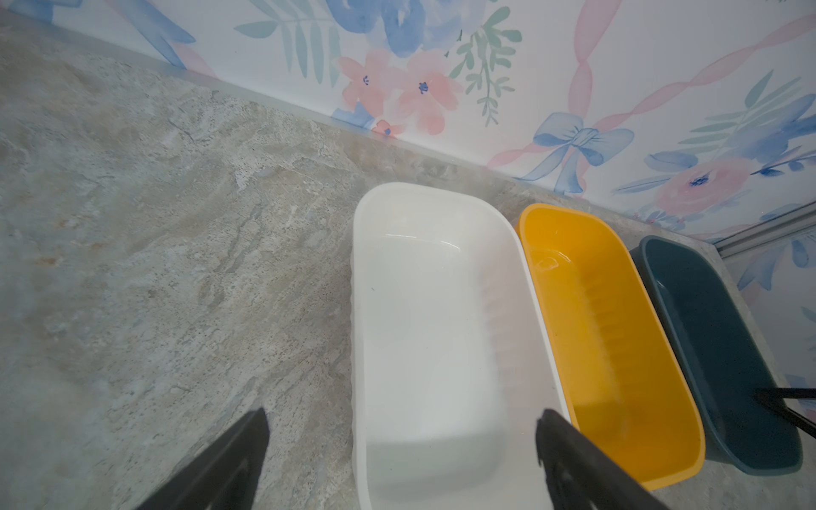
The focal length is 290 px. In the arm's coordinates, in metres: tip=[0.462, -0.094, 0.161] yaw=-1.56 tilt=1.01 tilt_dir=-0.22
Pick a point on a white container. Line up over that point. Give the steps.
White container: pixel (454, 374)
Where the gripper would land: (332, 430)
Error right in the picture: about 0.107 m
Error up in the picture: about 0.041 m
Picture right, in the arm's axes = (cos(yaw), sin(yaw)) = (cos(-1.56), sin(-1.56)) = (0.011, -1.000)
Picture up, in the arm's axes = (-sin(yaw), cos(yaw)) = (1.000, 0.011)
Move = error right * picture right + error up * picture up = 0.107 * (0.011, -1.000) + 0.041 * (1.000, 0.011) = (0.042, -0.107) m
Target = tip + move = (0.462, -0.094) + (0.042, -0.107) = (0.504, -0.201) m
Length of the move = sqrt(0.042^2 + (-0.107)^2) = 0.115 m
Lined up already (within 0.02 m)? 0.115 >= 0.02, so no
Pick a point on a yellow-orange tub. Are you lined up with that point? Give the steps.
Yellow-orange tub: pixel (633, 409)
Where the gripper would land: (332, 430)
Error right in the picture: about 0.302 m
Error up in the picture: about 0.014 m
Picture right, in the arm's axes = (cos(yaw), sin(yaw)) = (cos(-1.56), sin(-1.56)) = (0.011, -1.000)
Picture up, in the arm's axes = (-sin(yaw), cos(yaw)) = (1.000, 0.011)
Move = error right * picture right + error up * picture up = 0.302 * (0.011, -1.000) + 0.014 * (1.000, 0.011) = (0.017, -0.302) m
Target = tip + move = (0.462, -0.094) + (0.017, -0.302) = (0.479, -0.396) m
Length of the move = sqrt(0.017^2 + (-0.302)^2) = 0.302 m
Lined up (within 0.02 m)? 0.302 >= 0.02, so no
